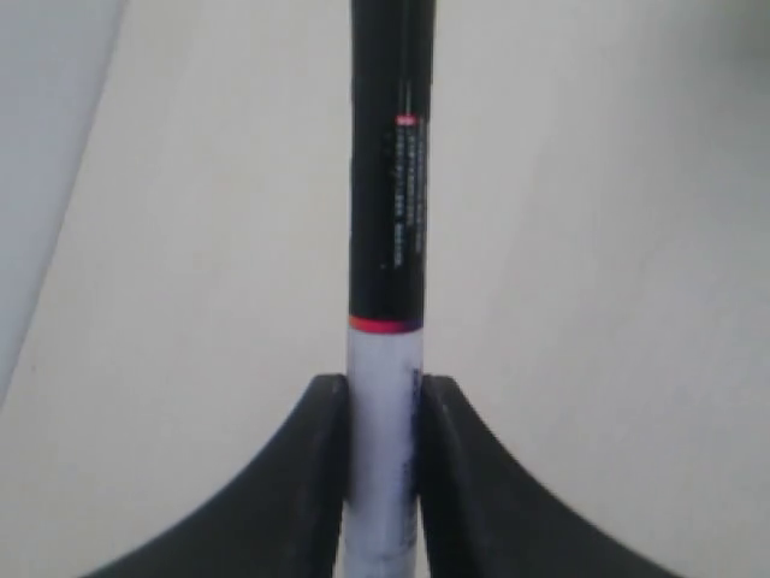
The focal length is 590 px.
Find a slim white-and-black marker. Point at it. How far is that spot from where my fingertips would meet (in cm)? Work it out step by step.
Where the fingertips would meet: at (390, 420), depth: about 12.0 cm
Slim white-and-black marker: at (391, 29), depth: about 9.5 cm
Forward = object depth - fingertip depth = 9.5 - 12.0 = -2.5 cm
Right of the fingertips: about 0.0 cm
Down from the fingertips: about -6.9 cm
Total distance = sqrt(forward^2 + right^2 + down^2) = sqrt((-2.5)^2 + 0.0^2 + (-6.9)^2) = 7.3 cm
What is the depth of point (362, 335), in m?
0.103
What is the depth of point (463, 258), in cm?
18.0
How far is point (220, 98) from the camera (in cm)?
23.0
